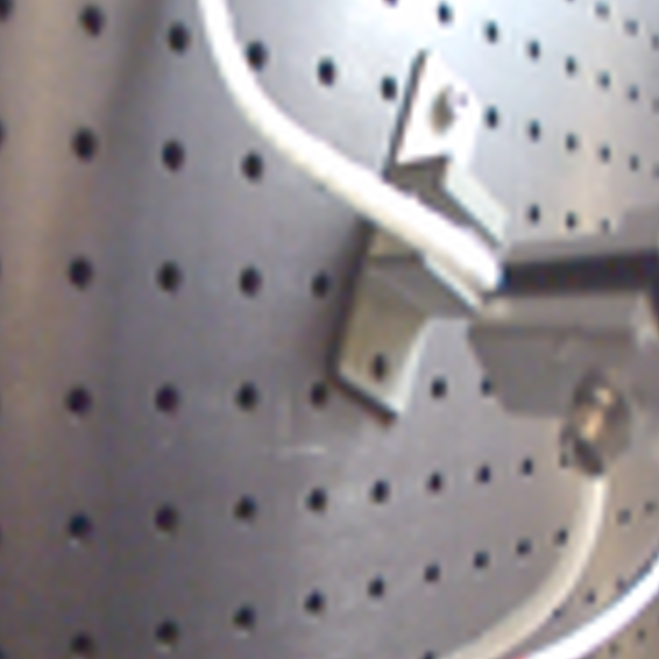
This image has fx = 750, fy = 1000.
Question: Please compare point <648, 570> and point <38, 216> and say which is nearer to the camera.
Answer: Looking at point <648, 570> and point <38, 216>, the camera sits closer to point <38, 216>.

Question: From where this photo was taken, how far away is point <244, 542>?
Answer: From the viewpoint of this photo, point <244, 542> is 21.1cm away.

Question: How far is point <31, 357> from me, looking through this camera?
Answer: The distance between the lens and point <31, 357> is 17.5cm.

Question: Where along the depth axis is point <534, 499>, counting from the camera?
Answer: From the lens, point <534, 499> is about 28.6cm away.

Question: Point <301, 216> — depth?
Answer: From the lens, point <301, 216> is about 22.0cm away.

Question: So how far away from us is point <393, 414> in this picture?
Answer: The z-distance from the camera to point <393, 414> is 24.1cm.

Question: What's the distance between point <534, 499> and point <38, 216>?
Answer: Going straight from point <534, 499> to point <38, 216> covers 20.3cm.

